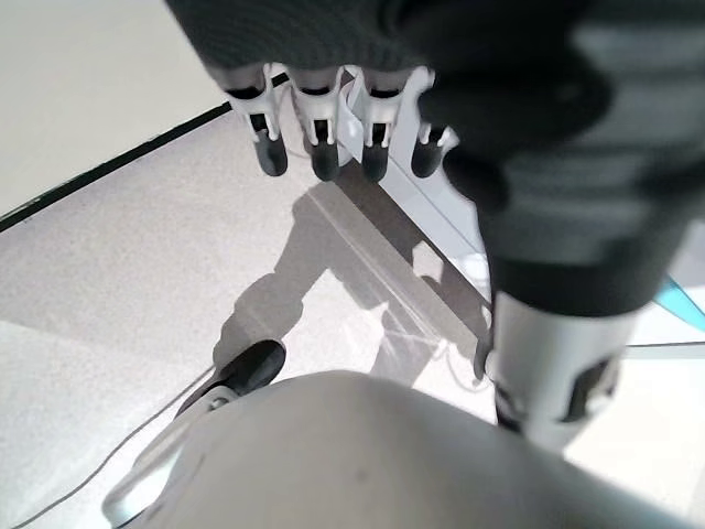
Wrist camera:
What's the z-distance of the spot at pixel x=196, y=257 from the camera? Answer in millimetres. 653 mm.
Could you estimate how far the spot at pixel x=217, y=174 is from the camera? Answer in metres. 0.707 m.
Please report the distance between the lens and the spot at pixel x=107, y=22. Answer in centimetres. 44.2 cm.
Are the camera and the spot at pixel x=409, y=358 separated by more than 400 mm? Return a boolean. True
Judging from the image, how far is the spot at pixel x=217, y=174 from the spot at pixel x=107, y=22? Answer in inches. 11.3 in.
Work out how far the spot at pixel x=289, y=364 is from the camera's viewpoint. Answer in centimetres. 63.8 cm.
